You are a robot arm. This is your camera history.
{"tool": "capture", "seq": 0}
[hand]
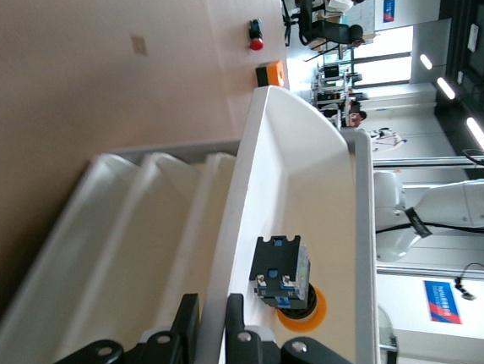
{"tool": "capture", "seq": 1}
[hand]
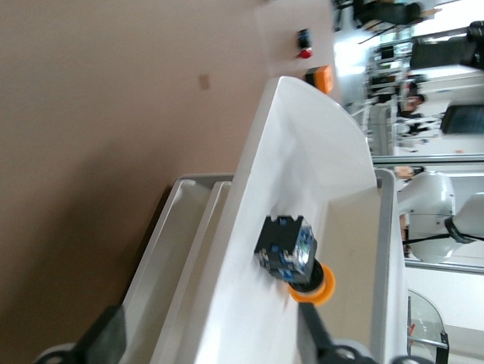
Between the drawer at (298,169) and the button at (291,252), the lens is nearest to the button.
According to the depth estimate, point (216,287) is 17.2 centimetres from the camera.
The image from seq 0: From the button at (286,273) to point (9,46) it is 29.0 centimetres.
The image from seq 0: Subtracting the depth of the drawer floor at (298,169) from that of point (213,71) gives 36.5 centimetres.
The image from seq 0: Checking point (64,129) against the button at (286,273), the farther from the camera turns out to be point (64,129).
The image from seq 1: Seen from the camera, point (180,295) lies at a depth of 34.7 centimetres.
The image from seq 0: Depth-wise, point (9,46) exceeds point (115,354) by 16.5 centimetres.
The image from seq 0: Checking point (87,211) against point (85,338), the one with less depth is point (85,338).
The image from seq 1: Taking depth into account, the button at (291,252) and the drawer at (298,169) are 10.1 centimetres apart.
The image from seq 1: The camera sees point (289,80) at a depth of 24.4 centimetres.
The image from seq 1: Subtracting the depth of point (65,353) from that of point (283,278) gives 12.5 centimetres.
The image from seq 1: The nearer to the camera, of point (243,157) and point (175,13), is point (243,157).
